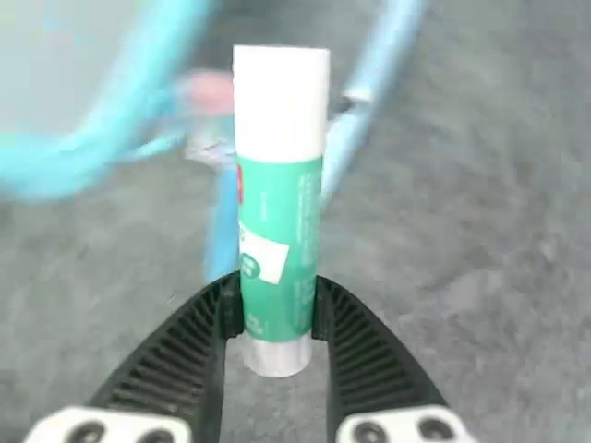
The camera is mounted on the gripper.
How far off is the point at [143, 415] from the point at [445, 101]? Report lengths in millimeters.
around 178 millimeters
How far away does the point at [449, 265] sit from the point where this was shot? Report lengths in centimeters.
around 21 centimeters
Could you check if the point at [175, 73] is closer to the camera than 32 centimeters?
yes
